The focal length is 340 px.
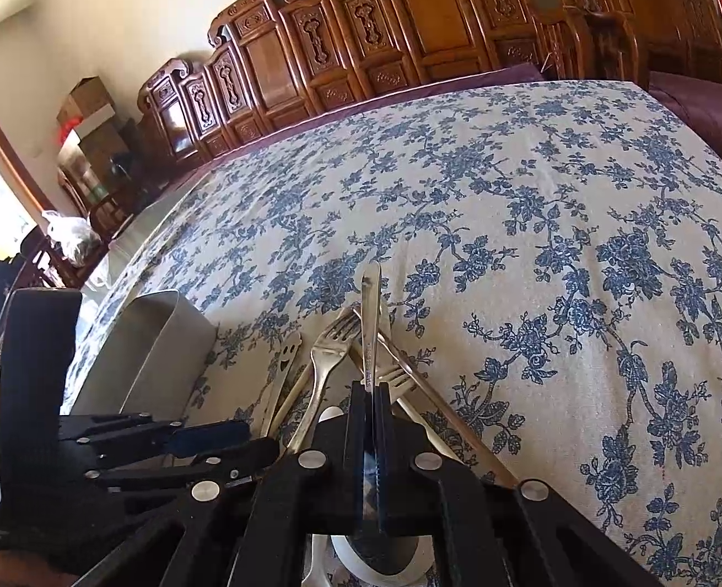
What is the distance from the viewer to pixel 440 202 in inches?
11.71

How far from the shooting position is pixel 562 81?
425mm

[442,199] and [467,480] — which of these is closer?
[467,480]

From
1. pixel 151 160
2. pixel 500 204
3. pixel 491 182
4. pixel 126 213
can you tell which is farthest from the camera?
pixel 151 160

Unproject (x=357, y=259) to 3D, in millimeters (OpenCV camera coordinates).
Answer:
(-3, -28, 284)

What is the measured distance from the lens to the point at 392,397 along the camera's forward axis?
6.68 inches

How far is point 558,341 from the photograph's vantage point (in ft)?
0.548

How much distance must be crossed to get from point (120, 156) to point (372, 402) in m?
2.131

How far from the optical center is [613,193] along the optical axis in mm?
221

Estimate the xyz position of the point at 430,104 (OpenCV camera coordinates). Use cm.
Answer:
(11.5, -32.3, 50.6)

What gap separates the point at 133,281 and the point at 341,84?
1.053 m

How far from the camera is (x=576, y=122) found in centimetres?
31.7

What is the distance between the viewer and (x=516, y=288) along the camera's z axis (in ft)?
0.665

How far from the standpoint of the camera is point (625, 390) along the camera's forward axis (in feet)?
0.427

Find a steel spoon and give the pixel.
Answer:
[371, 313]

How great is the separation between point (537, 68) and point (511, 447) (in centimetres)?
114.0

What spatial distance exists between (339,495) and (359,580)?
0.105 metres

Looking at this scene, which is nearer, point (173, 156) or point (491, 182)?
point (491, 182)
